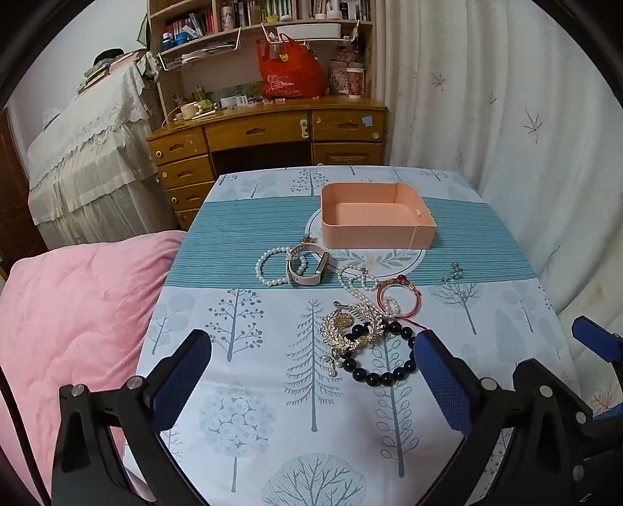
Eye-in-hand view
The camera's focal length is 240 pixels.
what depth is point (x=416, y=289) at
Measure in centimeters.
30.2
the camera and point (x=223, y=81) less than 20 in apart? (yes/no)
No.
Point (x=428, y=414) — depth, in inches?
7.8
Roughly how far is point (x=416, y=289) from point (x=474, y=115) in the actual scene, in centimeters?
52.3
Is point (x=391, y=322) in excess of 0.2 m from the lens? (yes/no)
Yes.
